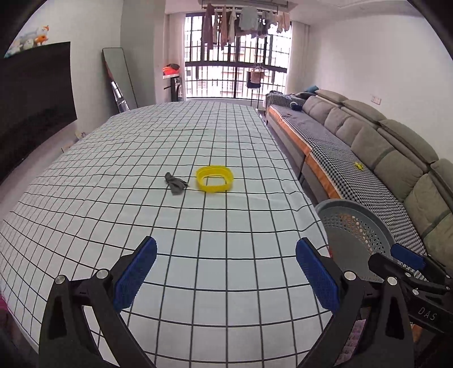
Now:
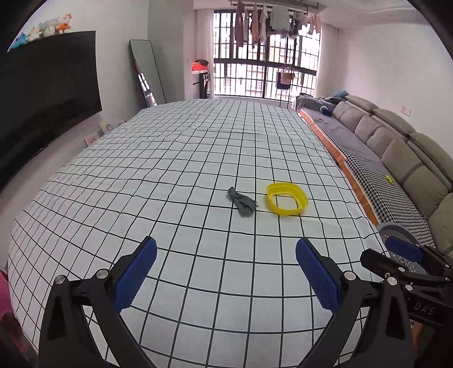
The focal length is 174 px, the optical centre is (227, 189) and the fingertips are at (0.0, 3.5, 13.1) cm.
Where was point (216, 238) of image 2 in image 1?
[150, 212]
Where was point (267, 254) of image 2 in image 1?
[189, 222]
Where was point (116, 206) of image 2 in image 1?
[80, 196]
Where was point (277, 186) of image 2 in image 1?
[208, 169]
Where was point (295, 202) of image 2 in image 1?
[224, 181]
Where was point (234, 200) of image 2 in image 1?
[169, 183]
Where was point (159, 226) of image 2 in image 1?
[111, 207]
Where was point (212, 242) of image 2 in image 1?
[146, 215]
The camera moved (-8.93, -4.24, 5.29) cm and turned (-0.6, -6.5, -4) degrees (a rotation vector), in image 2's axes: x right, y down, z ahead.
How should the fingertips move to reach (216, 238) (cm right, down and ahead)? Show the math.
In image 1: (150, 212)
Lens distortion: too large to triangulate
Depth ≈ 24.4 cm
Right of the camera = (x - centre x) × depth / focal length = (216 - 227) × 24.4 / 174 = -1.5 cm
Down from the camera = (y - centre y) × depth / focal length = (238 - 189) × 24.4 / 174 = 6.9 cm
Offset = (right, down, depth) - fingertips = (-1.5, 6.9, 24.4) - (0.0, 3.5, 13.1) = (-1.5, 3.4, 11.3) cm
Would closing now pinch that exact spot? no
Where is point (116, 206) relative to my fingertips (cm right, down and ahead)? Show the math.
In image 1: (80, 196)
Lens distortion: too large to triangulate
Depth ≈ 28.0 cm
Right of the camera ≈ -21.0 cm
Down from the camera ≈ 3.3 cm
Offset = (right, down, depth) - fingertips = (-21.0, 3.3, 28.0) - (0.0, 3.5, 13.1) = (-21.0, -0.2, 14.9) cm
Would closing now pinch that exact spot? no
